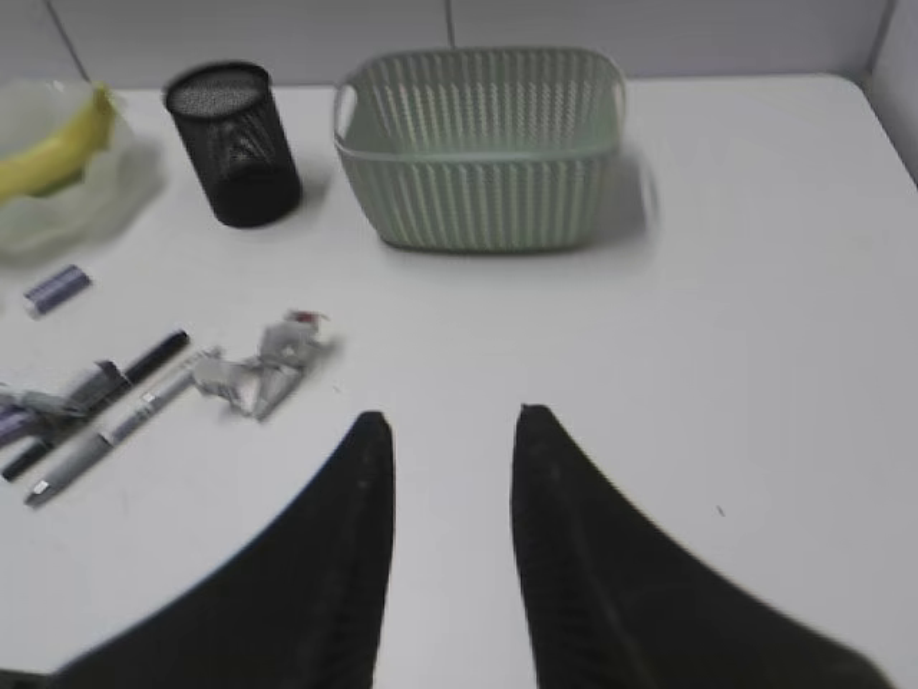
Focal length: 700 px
**Question:** Can you estimate how wide the basket at (518, 142) actually is?
(a) 0.185 m
(b) 0.318 m
(c) 0.547 m
(d) 0.940 m
**Answer:** a

**Question:** Compute the depth of the basket at (518, 142) in camera coordinates.
(a) 1.819 m
(b) 1.051 m
(c) 0.351 m
(d) 0.607 m
**Answer:** d

